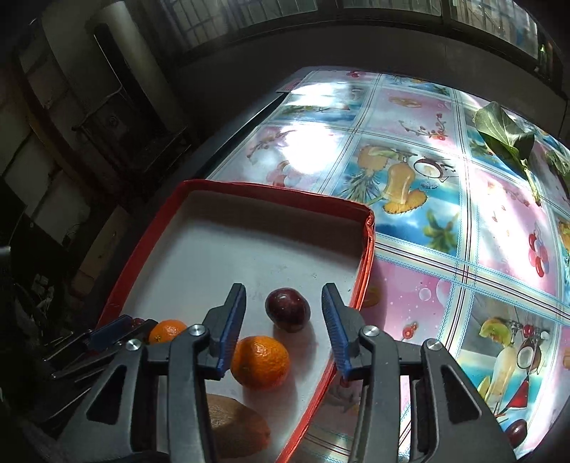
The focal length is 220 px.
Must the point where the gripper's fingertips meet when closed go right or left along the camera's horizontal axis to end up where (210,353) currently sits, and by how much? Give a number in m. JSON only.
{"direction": "left", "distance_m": 0.028}

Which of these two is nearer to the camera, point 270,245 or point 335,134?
point 270,245

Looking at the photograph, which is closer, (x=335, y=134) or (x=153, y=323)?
(x=153, y=323)

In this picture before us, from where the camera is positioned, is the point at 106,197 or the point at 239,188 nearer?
the point at 239,188

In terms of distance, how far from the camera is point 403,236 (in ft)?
0.50

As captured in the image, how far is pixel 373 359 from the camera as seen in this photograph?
0.06 meters

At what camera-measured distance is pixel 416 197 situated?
0.17m

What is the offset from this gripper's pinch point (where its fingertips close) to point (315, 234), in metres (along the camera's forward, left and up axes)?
(0.040, -0.024, 0.037)

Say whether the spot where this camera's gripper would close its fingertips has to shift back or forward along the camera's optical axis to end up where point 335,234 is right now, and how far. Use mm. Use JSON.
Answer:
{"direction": "forward", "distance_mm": 34}

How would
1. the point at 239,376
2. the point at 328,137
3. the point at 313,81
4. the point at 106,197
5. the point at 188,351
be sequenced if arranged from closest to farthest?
the point at 188,351 < the point at 239,376 < the point at 328,137 < the point at 313,81 < the point at 106,197

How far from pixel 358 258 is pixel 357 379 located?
9.7cm

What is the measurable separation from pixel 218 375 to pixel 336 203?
129 millimetres

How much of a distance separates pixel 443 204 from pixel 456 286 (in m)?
0.08

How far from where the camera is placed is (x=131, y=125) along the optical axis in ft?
3.60

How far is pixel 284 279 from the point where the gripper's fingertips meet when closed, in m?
0.03

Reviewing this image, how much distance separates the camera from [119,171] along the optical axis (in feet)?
3.68

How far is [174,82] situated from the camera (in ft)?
4.16

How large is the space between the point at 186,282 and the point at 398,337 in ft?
0.57

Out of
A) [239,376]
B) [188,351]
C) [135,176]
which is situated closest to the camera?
[188,351]

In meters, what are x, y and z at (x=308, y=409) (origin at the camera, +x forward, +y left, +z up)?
(0.092, -0.014, -0.096)

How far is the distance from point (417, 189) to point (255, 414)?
21.6cm

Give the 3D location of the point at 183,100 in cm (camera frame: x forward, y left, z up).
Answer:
(141.6, 80.8, 109.6)

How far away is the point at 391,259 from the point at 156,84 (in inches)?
71.56

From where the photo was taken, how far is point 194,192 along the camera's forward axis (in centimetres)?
22.3

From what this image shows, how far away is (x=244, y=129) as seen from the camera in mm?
307

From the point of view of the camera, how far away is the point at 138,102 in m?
1.07

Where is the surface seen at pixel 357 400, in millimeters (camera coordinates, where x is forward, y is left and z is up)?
(102, -46, -103)
